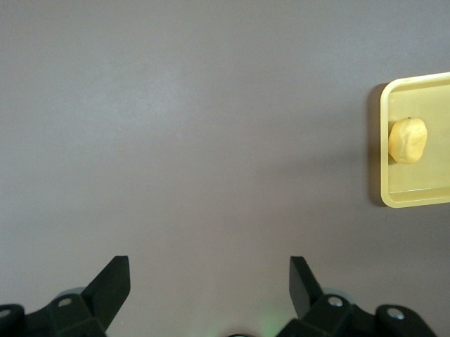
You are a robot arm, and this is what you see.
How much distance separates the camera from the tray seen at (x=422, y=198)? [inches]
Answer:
22.2 in
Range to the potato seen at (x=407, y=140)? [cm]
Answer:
51.1 cm
